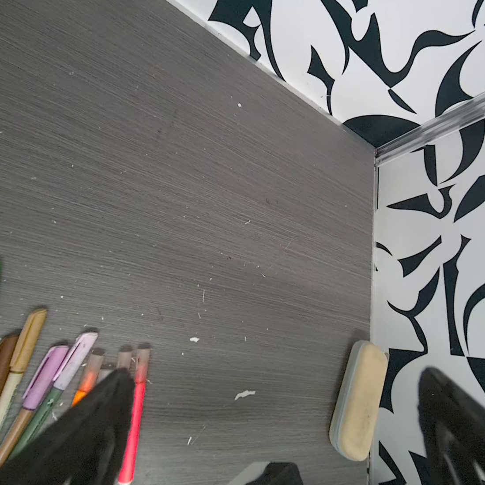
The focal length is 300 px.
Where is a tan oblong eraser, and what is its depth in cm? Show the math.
Pixel: (356, 408)
Opposite edges: (338, 395), (379, 404)
Span in pixels = √((379 − 338)² + (404 − 395)²) = 42 px
True span ≈ 7.3 cm
Depth = focal length × true span / span in pixels = 300 × 7.3 / 42 = 52.1 cm
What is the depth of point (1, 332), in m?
0.307
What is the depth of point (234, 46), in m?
0.614
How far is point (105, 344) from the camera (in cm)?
35.6
